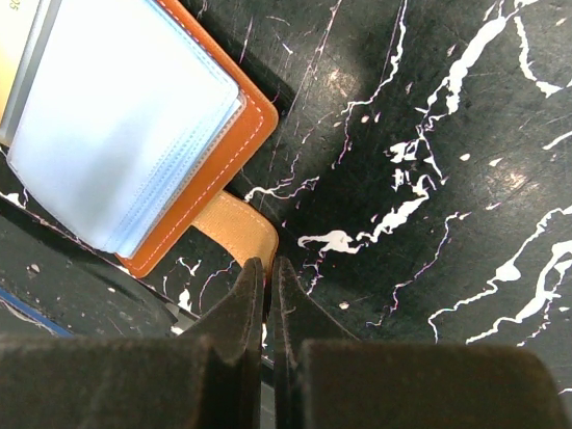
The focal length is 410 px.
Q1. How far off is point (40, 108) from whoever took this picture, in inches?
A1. The depth is 5.7 in.

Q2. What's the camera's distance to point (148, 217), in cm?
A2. About 15.3 cm from the camera.

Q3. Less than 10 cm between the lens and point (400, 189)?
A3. no

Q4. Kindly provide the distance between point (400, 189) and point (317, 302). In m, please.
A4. I'd say 0.061 m.

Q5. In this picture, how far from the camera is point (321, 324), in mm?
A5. About 86 mm.

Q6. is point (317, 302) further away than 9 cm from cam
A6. yes

